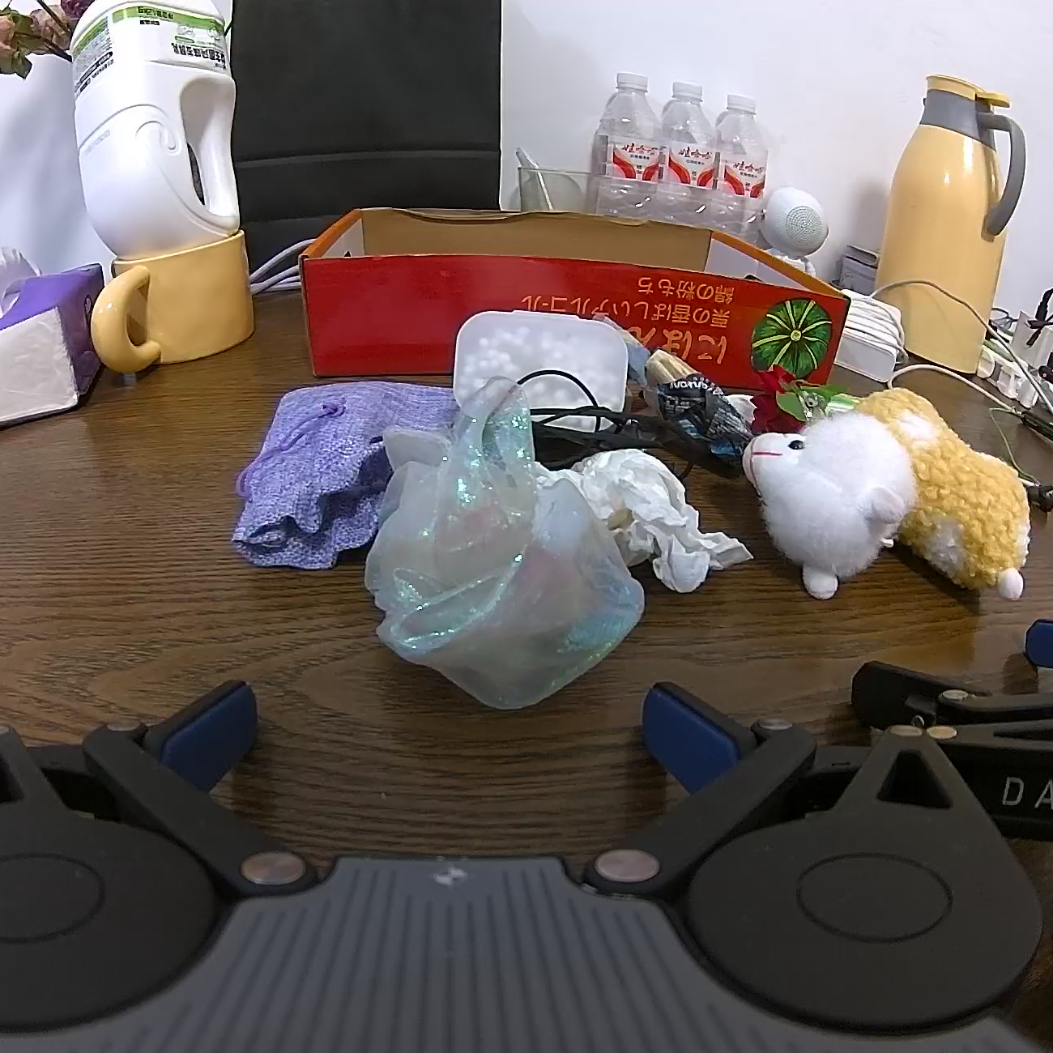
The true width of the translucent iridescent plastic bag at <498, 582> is 0.059 m.
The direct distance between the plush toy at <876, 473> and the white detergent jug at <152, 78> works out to 0.445 m.
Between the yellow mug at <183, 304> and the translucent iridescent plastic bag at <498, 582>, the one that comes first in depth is the translucent iridescent plastic bag.
